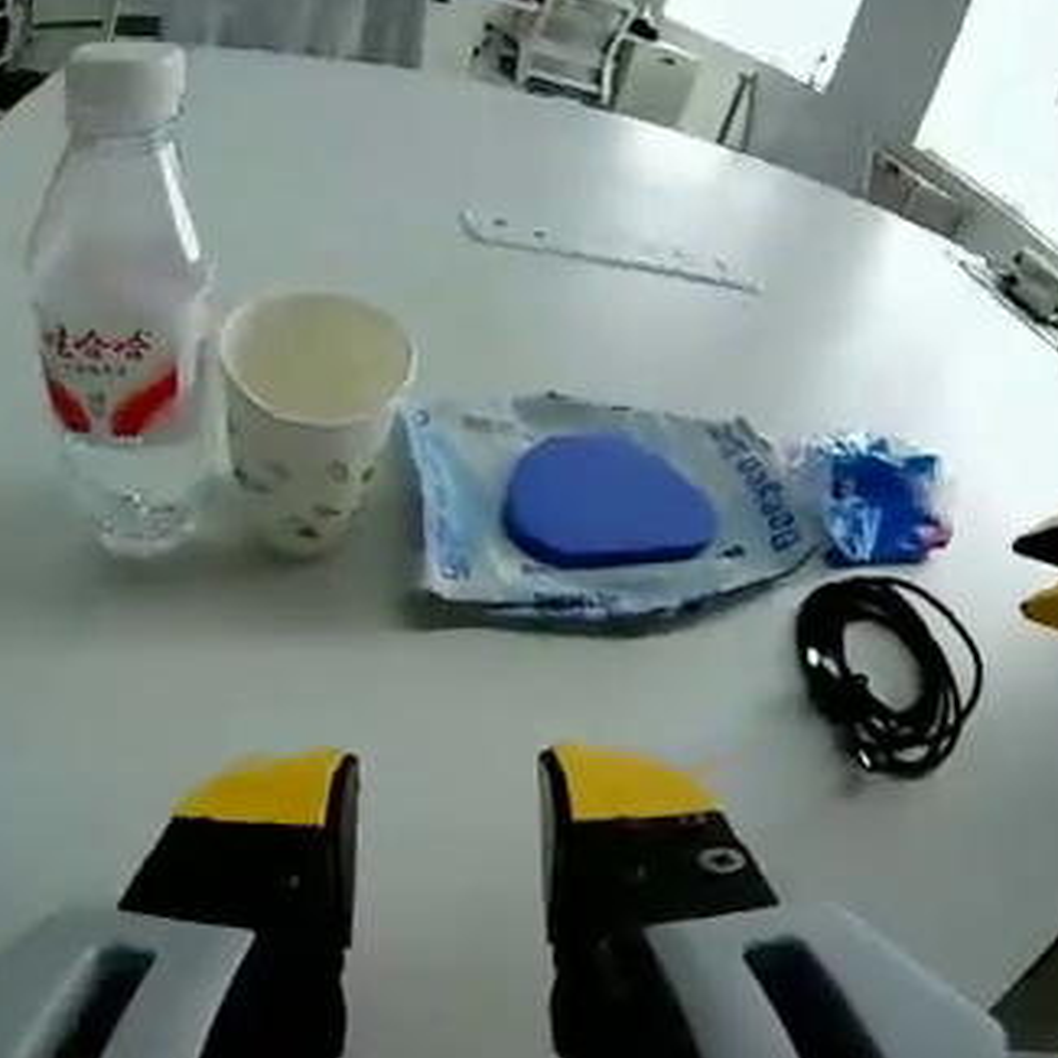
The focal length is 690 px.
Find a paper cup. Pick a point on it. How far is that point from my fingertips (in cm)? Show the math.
Where the fingertips would meet: pixel (435, 717), depth: about 12.4 cm
Paper cup: pixel (317, 369), depth: about 26.1 cm
Ahead = object depth - fingertip depth = 26.1 - 12.4 = 13.7 cm
Right of the fingertips: about -4.8 cm
Down from the fingertips: about -8.3 cm
Distance = sqrt(ahead^2 + right^2 + down^2) = sqrt(13.7^2 + (-4.8)^2 + (-8.3)^2) = 16.7 cm
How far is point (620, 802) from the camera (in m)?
0.084
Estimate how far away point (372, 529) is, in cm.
27.8
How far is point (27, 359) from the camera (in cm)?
29.8
